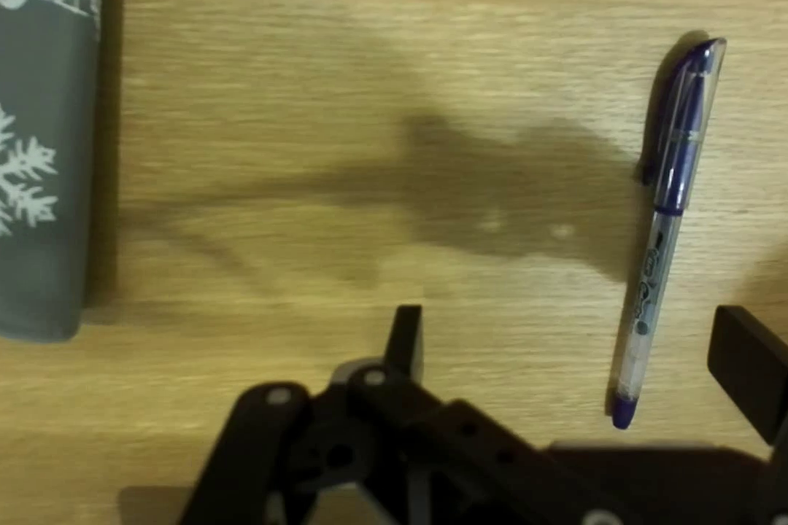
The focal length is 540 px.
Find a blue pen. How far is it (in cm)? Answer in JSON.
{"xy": [678, 175], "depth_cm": 17.2}
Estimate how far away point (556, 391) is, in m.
0.21
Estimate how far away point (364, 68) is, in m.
0.16
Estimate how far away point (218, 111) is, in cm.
16.6
